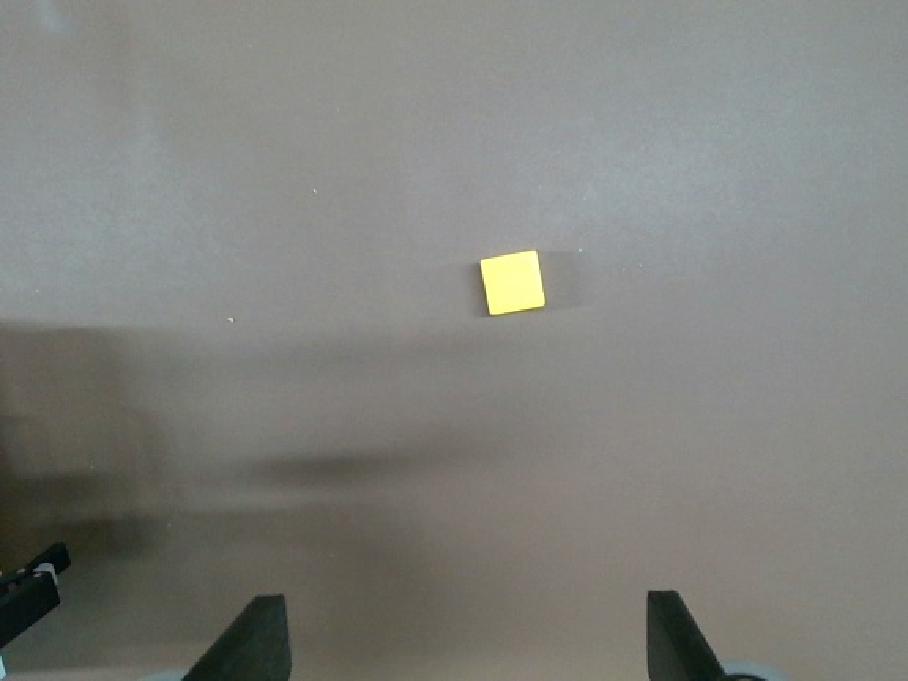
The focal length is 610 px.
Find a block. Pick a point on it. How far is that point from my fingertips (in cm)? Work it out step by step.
Where the fingertips would meet: at (468, 602), depth ≈ 16.4 cm
Block: at (513, 279), depth ≈ 53.5 cm
Ahead = object depth − fingertip depth = 53.5 − 16.4 = 37.1 cm
Right of the fingertips ≈ 1.5 cm
Down from the fingertips ≈ -14.8 cm
Distance = √(ahead² + right² + down²) = √(37.1² + 1.5² + (-14.8)²) = 40.0 cm
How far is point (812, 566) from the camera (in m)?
0.619
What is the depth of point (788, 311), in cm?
56.9
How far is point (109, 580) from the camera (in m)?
0.665
